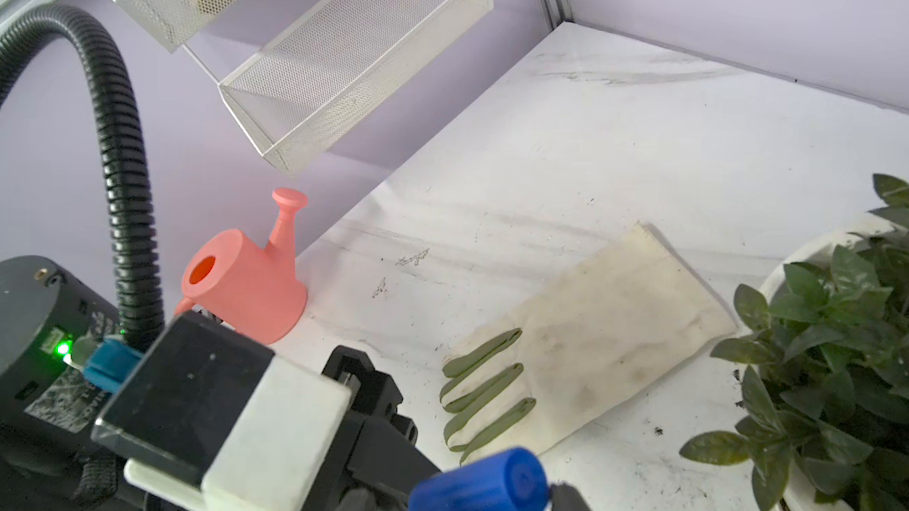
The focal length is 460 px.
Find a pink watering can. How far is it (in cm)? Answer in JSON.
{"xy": [239, 278], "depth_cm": 54.0}
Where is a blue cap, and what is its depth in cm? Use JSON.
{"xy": [492, 495], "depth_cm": 9.0}
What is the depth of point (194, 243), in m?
0.647
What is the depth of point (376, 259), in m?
0.603
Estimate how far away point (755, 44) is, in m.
0.501
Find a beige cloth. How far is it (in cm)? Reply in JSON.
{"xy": [627, 315], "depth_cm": 39.8}
